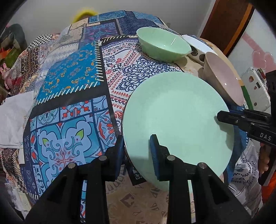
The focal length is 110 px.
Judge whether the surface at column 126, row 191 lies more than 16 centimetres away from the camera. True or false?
false
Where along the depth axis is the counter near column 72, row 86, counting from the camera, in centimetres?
18.4 centimetres
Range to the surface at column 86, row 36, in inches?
15.7 inches
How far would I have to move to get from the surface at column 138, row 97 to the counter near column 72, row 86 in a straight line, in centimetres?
14.6 centimetres
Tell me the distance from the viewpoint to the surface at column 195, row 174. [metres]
0.063 metres
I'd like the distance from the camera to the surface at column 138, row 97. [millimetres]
142 millimetres
